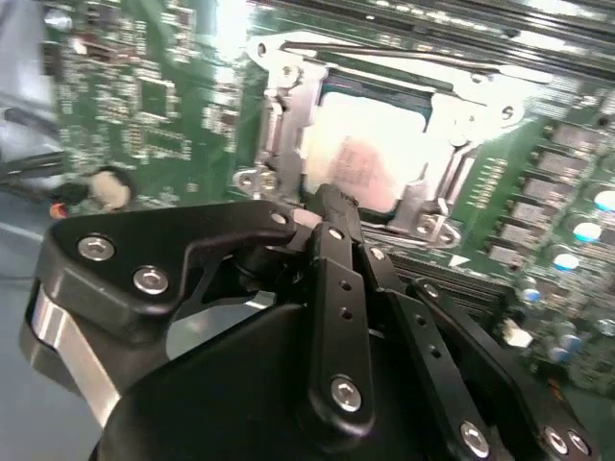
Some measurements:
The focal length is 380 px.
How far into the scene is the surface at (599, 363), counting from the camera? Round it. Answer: Roughly 18 cm
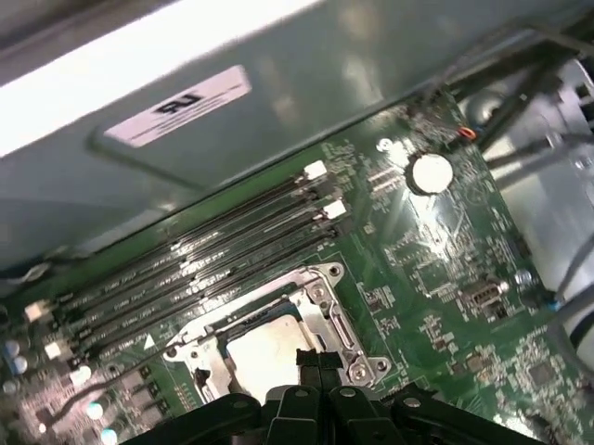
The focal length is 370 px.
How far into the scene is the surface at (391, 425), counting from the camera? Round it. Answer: Roughly 9 cm
